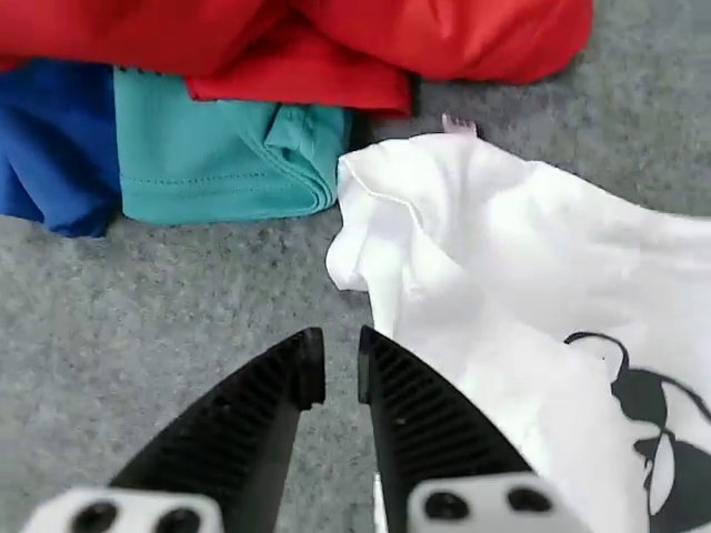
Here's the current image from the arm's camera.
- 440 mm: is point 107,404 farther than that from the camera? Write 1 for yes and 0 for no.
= 0
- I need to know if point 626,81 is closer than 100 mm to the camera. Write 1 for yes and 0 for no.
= 0
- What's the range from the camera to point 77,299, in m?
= 0.223
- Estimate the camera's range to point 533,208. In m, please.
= 0.212
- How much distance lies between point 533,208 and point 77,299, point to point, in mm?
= 200
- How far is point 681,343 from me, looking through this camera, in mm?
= 209
